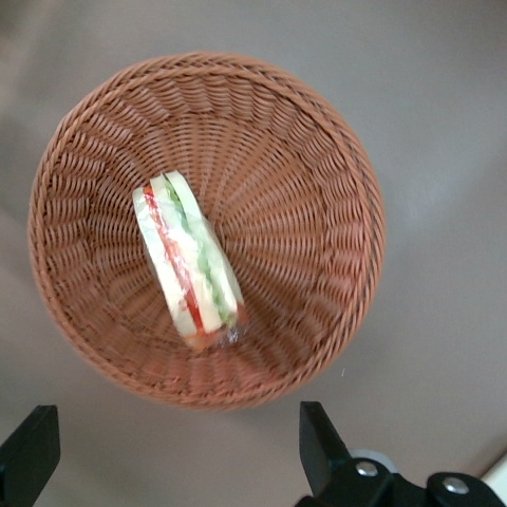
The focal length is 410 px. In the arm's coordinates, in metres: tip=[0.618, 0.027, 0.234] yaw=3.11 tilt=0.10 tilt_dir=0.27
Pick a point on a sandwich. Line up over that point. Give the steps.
Sandwich: at (188, 264)
Spot straight below the gripper: (212, 280)
Gap right in the picture ≈ -0.019 m
Gap up in the picture ≈ 0.013 m
Picture right, in the arm's axes = (cos(yaw), sin(yaw)) = (cos(3.11), sin(3.11)) = (-1.000, 0.032)
Picture up, in the arm's axes = (-sin(yaw), cos(yaw)) = (-0.032, -1.000)
Move = gap right · picture right + gap up · picture up = -0.019 · (-1.000, 0.032) + 0.013 · (-0.032, -1.000) = (0.019, -0.014) m
New position = tip + move = (0.618, 0.027) + (0.019, -0.014) = (0.637, 0.013) m
Length of the move = √(0.019² + (-0.014)²) = 0.024 m
Lined up to begin with (within 0.02 m)? 0.024 ≥ 0.02, so no
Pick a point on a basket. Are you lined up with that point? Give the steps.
Basket: at (311, 211)
Spot straight below the gripper: (212, 280)
Gap right in the picture ≈ 0.084 m
Gap up in the picture ≈ 0.053 m
Picture right, in the arm's axes = (cos(yaw), sin(yaw)) = (cos(3.11), sin(3.11)) = (-1.000, 0.032)
Picture up, in the arm's axes = (-sin(yaw), cos(yaw)) = (-0.032, -1.000)
Move = gap right · picture right + gap up · picture up = 0.084 · (-1.000, 0.032) + 0.053 · (-0.032, -1.000) = (-0.086, -0.050) m
New position = tip + move = (0.618, 0.027) + (-0.086, -0.050) = (0.532, -0.023) m
Length of the move = √((-0.086)² + (-0.050)²) = 0.099 m
Lined up (within 0.02 m)? 0.099 ≥ 0.02, so no
